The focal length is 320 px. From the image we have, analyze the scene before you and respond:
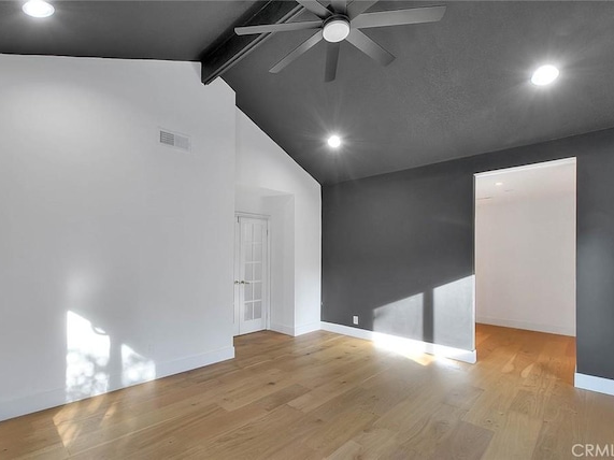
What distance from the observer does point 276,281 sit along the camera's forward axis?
19.1ft

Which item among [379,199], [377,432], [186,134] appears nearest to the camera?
[377,432]

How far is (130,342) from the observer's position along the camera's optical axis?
339 centimetres

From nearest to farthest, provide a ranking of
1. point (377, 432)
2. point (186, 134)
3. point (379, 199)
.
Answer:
point (377, 432) < point (186, 134) < point (379, 199)

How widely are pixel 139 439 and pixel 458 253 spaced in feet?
13.3

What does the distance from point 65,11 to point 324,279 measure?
4.87m

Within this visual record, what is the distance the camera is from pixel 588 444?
8.03 ft

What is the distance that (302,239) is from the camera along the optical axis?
5683 millimetres

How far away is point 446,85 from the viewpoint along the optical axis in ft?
11.1

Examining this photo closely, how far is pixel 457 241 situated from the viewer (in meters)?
4.40

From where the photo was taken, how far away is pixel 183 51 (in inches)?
144

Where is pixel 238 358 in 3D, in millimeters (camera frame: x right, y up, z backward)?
(-915, -1705, -4282)

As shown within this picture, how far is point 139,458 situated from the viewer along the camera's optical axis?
7.33 feet

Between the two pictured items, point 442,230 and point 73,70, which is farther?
point 442,230

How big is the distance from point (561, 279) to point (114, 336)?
6840mm

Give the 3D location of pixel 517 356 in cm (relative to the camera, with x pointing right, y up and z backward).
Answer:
(288, -173, -445)

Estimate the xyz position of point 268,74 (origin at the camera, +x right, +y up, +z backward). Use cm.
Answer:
(-48, 191, -398)

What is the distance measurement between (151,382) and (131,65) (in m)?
3.45

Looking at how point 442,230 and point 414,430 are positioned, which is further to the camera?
point 442,230

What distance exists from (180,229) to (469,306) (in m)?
3.80

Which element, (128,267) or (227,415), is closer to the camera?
(227,415)

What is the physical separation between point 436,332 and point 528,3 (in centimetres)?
378

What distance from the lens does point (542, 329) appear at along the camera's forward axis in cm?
582
